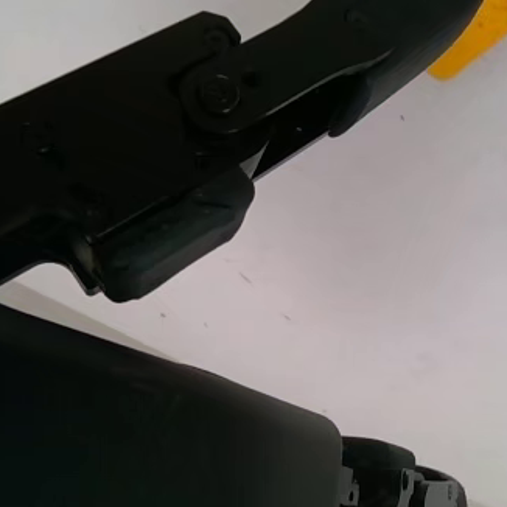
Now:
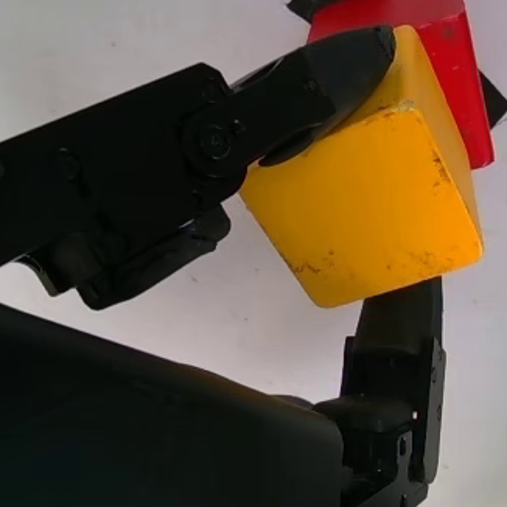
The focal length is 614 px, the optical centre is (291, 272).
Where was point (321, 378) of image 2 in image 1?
out of view
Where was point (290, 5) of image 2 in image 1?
out of view
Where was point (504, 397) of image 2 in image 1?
out of view
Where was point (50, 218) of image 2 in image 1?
on the gripper
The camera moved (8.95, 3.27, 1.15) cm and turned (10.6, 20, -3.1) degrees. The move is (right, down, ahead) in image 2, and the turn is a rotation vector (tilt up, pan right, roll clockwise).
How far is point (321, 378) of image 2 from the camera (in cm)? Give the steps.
Same point in image 1: out of view, so can't triangulate
Depth by eye ≈ 35.0 cm
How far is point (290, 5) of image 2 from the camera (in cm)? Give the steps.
Same point in image 1: out of view, so can't triangulate
Depth by eye ≈ 21.4 cm
